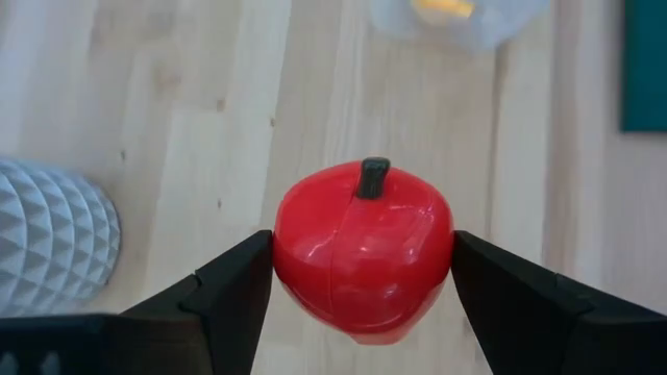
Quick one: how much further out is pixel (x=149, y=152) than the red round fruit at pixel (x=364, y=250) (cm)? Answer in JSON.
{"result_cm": 21}
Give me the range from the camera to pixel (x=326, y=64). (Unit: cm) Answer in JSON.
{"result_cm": 30}
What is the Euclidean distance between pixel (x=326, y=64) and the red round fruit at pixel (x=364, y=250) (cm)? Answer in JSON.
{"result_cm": 25}
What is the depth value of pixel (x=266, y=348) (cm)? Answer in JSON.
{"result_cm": 27}
